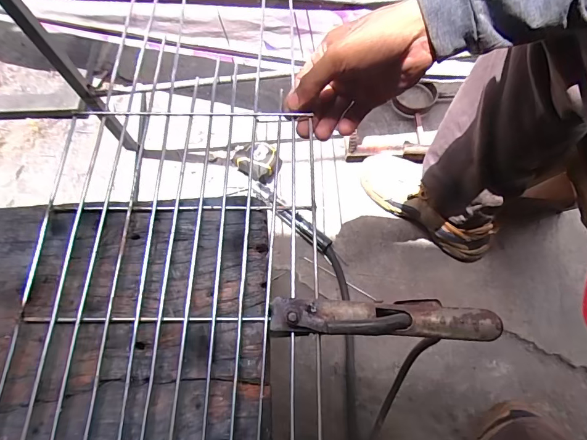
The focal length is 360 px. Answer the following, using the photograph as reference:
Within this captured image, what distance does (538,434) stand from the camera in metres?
0.458

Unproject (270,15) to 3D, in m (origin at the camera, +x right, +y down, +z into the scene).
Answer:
(-0.041, -0.360, 0.627)

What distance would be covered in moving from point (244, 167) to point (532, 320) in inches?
24.55

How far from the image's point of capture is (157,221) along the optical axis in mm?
306

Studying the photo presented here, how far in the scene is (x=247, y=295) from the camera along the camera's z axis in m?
0.280

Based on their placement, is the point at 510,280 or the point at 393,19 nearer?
the point at 393,19

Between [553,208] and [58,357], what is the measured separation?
2.703 ft

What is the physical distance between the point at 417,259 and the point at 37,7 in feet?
2.936

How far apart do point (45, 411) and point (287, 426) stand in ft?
1.364

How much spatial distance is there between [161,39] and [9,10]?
10.93 inches

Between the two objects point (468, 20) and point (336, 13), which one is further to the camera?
point (336, 13)

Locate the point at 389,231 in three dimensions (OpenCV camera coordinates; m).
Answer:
(0.194, 0.023, 0.714)

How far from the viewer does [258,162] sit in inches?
28.65

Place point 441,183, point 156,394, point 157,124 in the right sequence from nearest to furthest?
point 156,394 < point 441,183 < point 157,124

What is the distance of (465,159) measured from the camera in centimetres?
52.4

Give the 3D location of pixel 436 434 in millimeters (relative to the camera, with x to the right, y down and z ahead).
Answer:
(236, 354, 586)

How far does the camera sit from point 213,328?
26.9 cm

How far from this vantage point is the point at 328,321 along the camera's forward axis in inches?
9.92

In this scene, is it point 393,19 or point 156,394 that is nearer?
point 156,394

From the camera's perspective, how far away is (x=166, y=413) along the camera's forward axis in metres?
0.248

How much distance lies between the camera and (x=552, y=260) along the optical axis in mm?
684

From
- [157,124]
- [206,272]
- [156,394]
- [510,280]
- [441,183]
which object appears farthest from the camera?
[157,124]

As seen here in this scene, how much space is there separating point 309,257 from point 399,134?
1.178ft
